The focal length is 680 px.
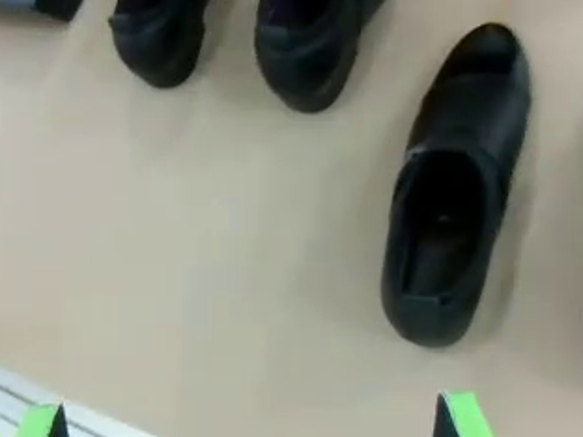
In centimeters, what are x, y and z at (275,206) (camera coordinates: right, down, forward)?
(-1.3, -1.0, 57.5)

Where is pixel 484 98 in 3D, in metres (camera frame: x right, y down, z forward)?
(0.147, -0.090, 0.496)

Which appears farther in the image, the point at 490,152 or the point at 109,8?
the point at 109,8

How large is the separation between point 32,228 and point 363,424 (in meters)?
0.370

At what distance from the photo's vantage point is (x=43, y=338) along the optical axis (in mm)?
593

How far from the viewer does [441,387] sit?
489 millimetres

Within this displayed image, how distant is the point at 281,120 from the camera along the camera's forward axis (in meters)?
0.602

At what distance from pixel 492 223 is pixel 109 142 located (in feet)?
1.250

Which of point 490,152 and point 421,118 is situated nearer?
point 490,152

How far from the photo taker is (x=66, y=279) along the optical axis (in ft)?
1.990

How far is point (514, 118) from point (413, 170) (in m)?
0.101

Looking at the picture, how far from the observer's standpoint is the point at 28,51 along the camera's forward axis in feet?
2.377

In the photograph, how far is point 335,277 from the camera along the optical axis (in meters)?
0.539

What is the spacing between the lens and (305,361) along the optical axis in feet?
1.717

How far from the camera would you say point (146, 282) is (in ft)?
1.911

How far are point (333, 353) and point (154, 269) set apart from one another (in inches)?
6.97

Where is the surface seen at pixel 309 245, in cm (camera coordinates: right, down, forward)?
(1.5, 2.2, 55.4)

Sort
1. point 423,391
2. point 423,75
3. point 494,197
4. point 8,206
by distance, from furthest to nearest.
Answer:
point 8,206
point 423,75
point 423,391
point 494,197

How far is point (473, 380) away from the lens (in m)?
0.484

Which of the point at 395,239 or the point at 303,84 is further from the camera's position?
the point at 303,84

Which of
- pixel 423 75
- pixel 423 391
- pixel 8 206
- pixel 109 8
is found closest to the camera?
pixel 423 391

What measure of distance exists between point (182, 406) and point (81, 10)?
45.8 centimetres
